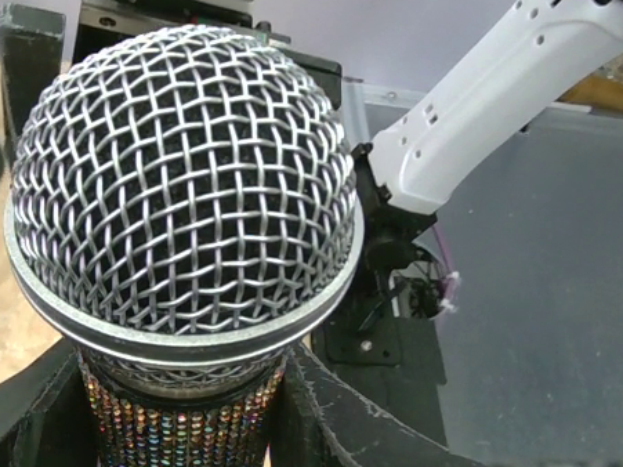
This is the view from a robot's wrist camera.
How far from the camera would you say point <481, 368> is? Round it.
Roughly 59 centimeters.

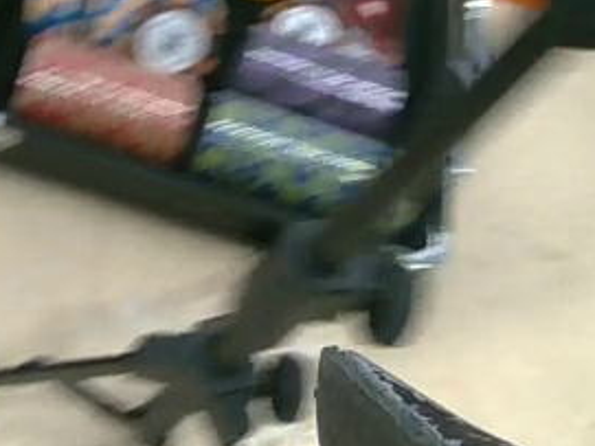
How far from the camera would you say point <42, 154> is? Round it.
Roughly 37 centimeters.

